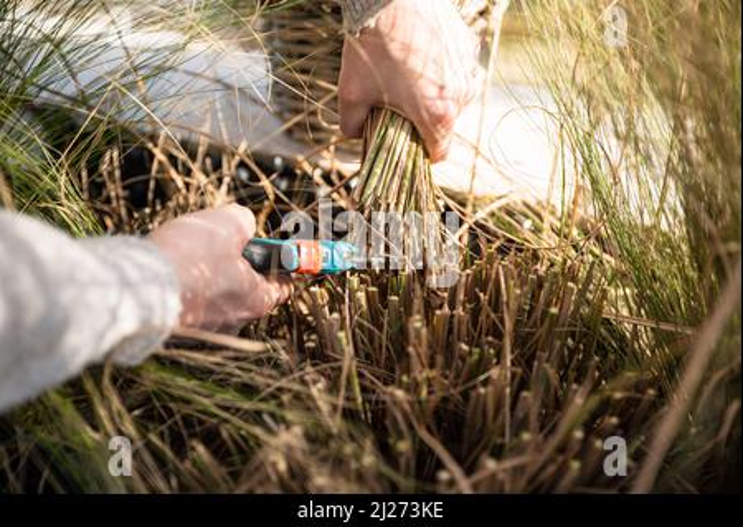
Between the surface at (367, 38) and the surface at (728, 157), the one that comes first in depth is the surface at (728, 157).
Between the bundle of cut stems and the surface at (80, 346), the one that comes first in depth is the surface at (80, 346).
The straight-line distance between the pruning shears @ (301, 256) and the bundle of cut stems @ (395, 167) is 13.9 cm.
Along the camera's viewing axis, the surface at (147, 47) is 130.5 cm out.
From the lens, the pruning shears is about 115.4 cm away.
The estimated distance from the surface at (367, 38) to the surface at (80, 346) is 45.2 cm.
